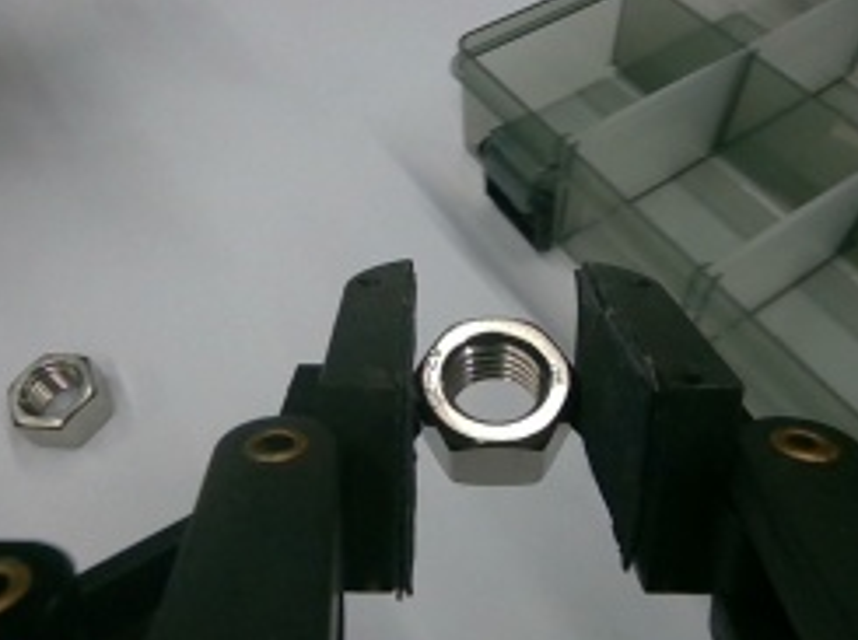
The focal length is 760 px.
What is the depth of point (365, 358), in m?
0.079
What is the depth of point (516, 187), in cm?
20.4
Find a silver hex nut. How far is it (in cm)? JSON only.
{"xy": [492, 347], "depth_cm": 9.4}
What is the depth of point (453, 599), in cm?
16.8
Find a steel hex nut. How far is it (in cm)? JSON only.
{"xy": [61, 403], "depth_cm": 18.8}
